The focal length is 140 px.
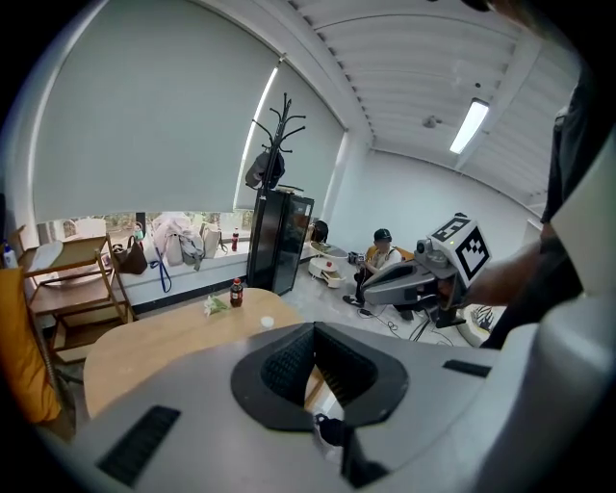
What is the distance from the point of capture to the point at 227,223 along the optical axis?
151.9 cm

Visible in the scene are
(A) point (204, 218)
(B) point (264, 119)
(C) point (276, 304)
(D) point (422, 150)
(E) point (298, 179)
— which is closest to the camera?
(C) point (276, 304)

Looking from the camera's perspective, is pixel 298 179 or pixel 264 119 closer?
pixel 264 119

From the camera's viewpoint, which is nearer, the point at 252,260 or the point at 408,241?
the point at 252,260

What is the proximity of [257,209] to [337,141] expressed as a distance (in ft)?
7.033

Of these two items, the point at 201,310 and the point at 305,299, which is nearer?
the point at 201,310

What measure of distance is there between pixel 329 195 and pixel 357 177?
36.61 inches

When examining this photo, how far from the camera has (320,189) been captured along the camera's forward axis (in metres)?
2.375

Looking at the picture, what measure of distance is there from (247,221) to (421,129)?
3171 millimetres

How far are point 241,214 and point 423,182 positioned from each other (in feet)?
11.443

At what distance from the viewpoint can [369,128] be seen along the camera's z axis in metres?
2.308

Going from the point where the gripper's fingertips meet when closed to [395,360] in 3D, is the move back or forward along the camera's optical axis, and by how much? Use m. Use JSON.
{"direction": "back", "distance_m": 0.056}

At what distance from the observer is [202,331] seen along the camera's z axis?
1.573ft

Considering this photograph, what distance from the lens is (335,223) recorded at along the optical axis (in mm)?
2886

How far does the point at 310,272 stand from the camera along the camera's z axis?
7.323 feet

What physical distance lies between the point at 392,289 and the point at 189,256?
1304mm

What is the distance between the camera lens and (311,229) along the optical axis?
245.2 cm

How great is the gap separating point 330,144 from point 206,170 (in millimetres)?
1960

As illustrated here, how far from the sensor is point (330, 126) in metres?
1.909

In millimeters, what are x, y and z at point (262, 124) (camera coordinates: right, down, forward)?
(-481, -1230, 1155)

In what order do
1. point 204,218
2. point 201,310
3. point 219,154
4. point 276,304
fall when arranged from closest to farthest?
point 201,310 → point 276,304 → point 219,154 → point 204,218

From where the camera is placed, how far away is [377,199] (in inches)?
119.02

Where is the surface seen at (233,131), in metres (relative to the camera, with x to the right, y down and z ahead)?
(-0.687, -1.041, 1.002)

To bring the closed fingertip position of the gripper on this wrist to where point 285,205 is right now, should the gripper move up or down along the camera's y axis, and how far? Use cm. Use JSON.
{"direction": "up", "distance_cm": 39.4}

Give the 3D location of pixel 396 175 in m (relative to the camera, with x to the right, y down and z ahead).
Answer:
(1.890, -1.596, 2.752)

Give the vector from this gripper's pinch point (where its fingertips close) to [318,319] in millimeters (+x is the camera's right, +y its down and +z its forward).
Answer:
(69, 666, 1265)

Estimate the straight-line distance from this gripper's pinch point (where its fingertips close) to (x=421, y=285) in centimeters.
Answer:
14.8
